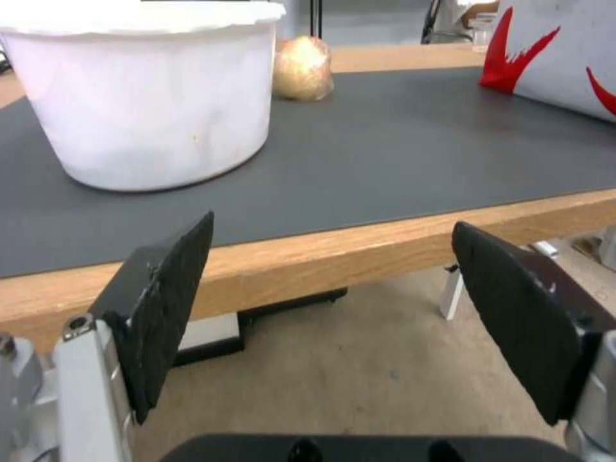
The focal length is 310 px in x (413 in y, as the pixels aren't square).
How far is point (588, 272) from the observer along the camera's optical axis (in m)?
1.411

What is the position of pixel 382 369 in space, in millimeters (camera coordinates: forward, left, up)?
(1067, -263, -345)

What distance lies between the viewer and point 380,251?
8.61 inches

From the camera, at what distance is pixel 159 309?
0.301 ft

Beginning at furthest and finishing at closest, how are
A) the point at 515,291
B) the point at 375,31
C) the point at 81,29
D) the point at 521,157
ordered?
the point at 375,31 > the point at 521,157 > the point at 81,29 > the point at 515,291

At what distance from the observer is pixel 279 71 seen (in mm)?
414

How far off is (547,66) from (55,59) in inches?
20.36

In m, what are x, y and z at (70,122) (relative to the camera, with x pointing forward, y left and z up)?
(0.219, 0.166, 0.059)

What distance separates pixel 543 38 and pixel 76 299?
0.529m

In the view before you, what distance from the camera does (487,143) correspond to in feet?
1.083

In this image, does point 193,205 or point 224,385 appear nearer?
point 193,205

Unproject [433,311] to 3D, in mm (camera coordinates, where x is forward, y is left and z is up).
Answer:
(1266, -519, -234)

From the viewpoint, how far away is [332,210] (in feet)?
0.783

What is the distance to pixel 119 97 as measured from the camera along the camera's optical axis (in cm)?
20.7

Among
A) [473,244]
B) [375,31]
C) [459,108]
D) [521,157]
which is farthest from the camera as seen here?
[375,31]

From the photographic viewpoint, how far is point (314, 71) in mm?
411

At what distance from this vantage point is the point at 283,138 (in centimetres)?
33.5

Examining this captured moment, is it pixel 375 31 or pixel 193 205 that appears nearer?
pixel 193 205

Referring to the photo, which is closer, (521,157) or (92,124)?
(92,124)

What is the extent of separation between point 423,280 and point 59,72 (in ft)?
4.597

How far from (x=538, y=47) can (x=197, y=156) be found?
0.437 m

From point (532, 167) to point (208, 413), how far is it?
38.03 inches

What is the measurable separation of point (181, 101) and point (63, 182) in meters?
0.131
